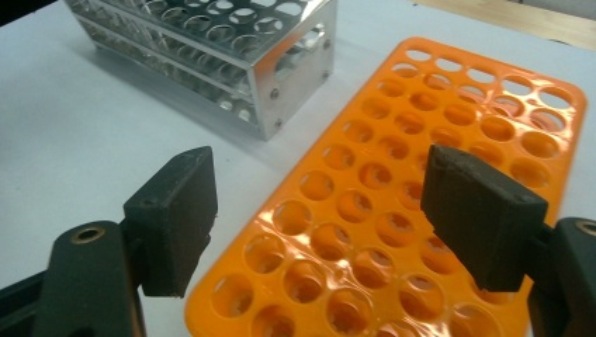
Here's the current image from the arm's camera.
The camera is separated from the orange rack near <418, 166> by 6.6 inches.
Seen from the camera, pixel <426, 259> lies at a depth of 5.5 inches.
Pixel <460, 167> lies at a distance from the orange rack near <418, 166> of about 3.5 inches.
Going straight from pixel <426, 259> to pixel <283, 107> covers 6.0 inches.
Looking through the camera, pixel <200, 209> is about 3.4 inches away.
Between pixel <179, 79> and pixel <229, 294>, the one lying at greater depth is pixel <179, 79>.
